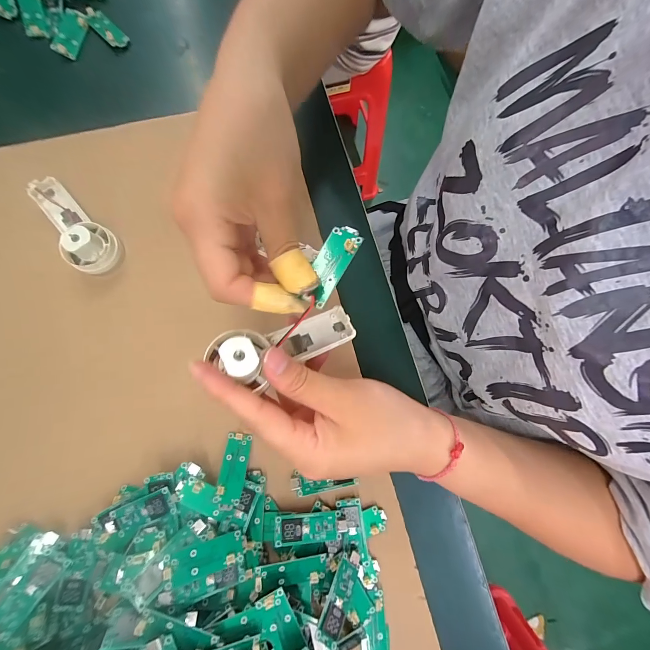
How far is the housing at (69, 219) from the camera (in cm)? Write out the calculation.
Edge pixels: (27, 184), (115, 267)
Physical size: about 9.9 cm
Apparent size = sqrt((115 - 27)^2 + (267 - 184)^2) = 121 px
Focal length: about 310 px
Distance = focal length * physical size / apparent size = 310 * 9.9 / 121 = 25.4 cm
